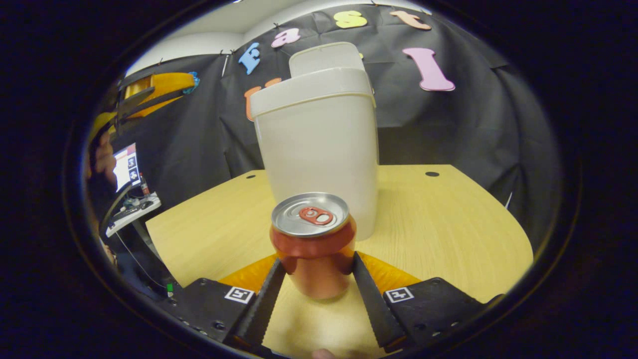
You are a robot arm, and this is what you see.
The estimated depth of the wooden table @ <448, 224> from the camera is 217 millimeters.
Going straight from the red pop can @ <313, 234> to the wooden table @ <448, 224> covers 283 millimeters.
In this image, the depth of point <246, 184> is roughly 692 millimeters.
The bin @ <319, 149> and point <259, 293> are 194 millimeters apart.
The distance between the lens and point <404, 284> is 73 millimeters.
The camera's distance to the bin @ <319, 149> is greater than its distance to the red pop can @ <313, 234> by 123 millimeters.
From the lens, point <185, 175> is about 830 millimeters away.
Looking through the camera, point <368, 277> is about 91 millimeters away.
